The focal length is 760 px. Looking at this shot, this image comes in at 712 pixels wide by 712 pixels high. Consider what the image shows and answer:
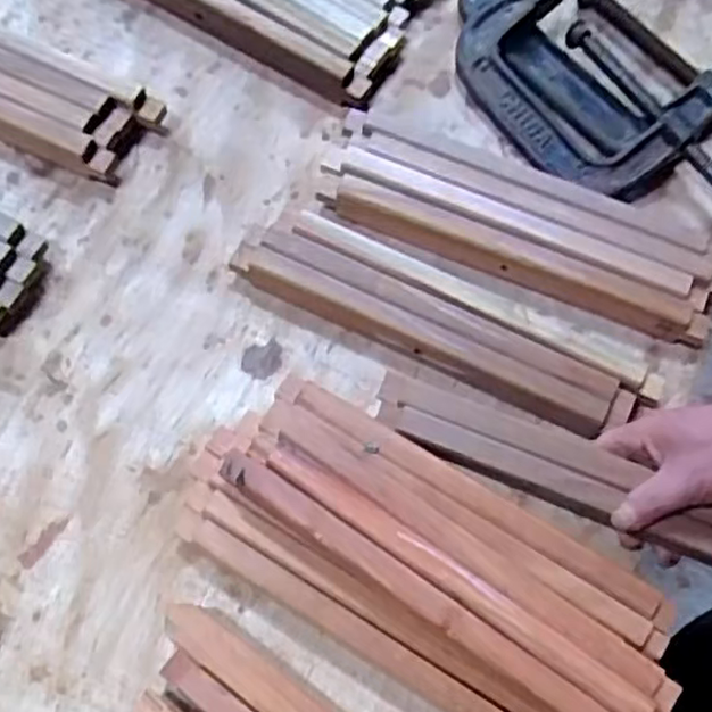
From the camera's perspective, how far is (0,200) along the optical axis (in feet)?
2.112

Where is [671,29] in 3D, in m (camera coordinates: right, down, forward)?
(0.284, -0.281, 0.768)

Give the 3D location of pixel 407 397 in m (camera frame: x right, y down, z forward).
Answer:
(0.037, 0.034, 0.548)

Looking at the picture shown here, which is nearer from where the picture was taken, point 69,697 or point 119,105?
point 69,697

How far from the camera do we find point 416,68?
723 millimetres

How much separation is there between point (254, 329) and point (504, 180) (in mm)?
232

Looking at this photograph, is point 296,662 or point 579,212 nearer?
point 296,662

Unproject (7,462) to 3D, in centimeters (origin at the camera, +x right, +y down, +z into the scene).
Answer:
(-25.0, 7.9, 53.7)

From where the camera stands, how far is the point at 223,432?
1.759 ft

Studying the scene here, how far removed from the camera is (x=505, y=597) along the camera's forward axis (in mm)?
448

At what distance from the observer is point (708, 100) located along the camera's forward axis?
697 mm

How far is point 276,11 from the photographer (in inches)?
27.86

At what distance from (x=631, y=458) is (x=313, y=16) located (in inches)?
17.58

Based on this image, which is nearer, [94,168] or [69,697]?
[69,697]

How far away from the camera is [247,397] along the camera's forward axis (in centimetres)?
56.9

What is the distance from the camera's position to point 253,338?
1.943 ft

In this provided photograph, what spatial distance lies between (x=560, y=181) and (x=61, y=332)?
40.4cm

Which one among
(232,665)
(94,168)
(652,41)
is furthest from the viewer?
(652,41)

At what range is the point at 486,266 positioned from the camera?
2.022 feet

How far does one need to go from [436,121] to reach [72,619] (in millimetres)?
489

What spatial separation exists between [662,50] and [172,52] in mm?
431

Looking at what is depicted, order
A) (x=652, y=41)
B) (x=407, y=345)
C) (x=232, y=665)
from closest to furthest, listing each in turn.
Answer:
1. (x=232, y=665)
2. (x=407, y=345)
3. (x=652, y=41)

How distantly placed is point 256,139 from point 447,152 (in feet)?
0.518
